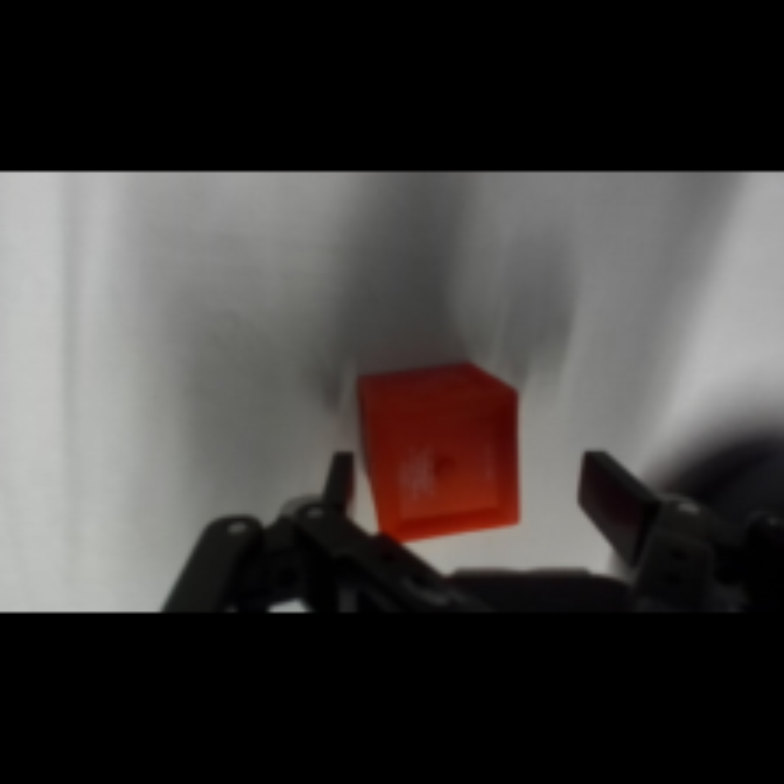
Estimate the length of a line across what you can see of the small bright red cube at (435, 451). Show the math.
Physical size ≈ 5.5 cm
Endpoints: (368, 460), (517, 440)
Apparent size = √((517 − 368)² + (460 − 440)²) = 150 px
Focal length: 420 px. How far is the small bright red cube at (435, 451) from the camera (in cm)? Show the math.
Distance from the camera = focal length × physical size ÷ apparent size = 420 × 5.5 ÷ 150 = 15.4 cm
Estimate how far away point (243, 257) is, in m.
0.175
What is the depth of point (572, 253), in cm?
19.0
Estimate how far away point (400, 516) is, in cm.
15.6
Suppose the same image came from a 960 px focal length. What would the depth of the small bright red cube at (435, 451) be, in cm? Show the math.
Distance from the camera = focal length × physical size ÷ apparent size = 960 × 5.5 ÷ 150 = 35.2 cm
